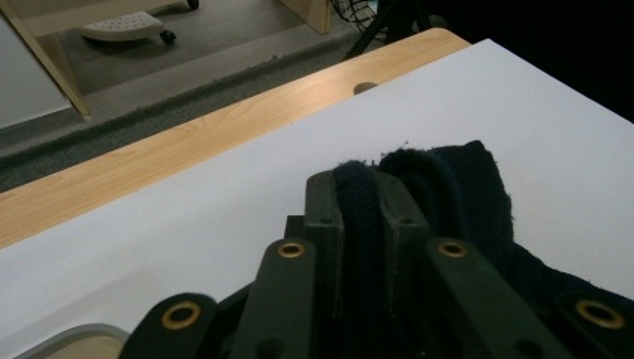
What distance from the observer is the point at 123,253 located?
0.311 m

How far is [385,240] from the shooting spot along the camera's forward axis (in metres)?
0.085

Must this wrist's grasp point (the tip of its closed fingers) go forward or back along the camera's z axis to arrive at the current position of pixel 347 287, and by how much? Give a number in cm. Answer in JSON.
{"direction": "back", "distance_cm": 2.8}

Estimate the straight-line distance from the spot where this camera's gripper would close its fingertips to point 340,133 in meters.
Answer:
0.308

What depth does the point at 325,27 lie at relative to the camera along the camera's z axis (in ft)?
5.389

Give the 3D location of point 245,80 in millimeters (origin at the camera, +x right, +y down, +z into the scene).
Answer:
(-316, -441, 1434)

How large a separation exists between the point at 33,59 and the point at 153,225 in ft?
3.712

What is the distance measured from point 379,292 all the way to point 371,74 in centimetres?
48.6

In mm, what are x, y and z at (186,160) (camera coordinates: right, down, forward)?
(-164, -24, 406)

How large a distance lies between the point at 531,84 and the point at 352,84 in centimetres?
27.1

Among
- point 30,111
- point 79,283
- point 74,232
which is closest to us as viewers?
point 79,283

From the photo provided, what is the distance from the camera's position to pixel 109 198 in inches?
14.56

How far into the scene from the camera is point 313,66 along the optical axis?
4.955ft

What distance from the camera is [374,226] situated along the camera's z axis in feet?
0.287

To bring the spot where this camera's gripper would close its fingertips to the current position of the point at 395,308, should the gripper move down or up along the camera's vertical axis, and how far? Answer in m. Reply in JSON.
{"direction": "down", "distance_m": 0.024}

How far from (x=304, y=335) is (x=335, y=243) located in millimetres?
32

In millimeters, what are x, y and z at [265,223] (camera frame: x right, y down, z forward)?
(-54, 45, 336)

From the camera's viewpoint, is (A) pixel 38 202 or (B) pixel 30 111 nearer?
(A) pixel 38 202

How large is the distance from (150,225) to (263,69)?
1277mm

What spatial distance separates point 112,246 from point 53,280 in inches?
2.11

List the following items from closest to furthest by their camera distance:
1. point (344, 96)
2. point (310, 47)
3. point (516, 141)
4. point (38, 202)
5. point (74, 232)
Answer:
point (74, 232)
point (38, 202)
point (516, 141)
point (344, 96)
point (310, 47)

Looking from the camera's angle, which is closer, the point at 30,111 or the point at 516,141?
the point at 516,141

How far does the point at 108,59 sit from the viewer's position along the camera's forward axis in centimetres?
148.7

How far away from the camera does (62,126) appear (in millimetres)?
1233

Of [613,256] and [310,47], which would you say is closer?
[613,256]

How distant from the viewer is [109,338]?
203mm

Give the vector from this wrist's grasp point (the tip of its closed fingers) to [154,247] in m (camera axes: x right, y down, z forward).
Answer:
(-0.169, 0.059, 0.203)
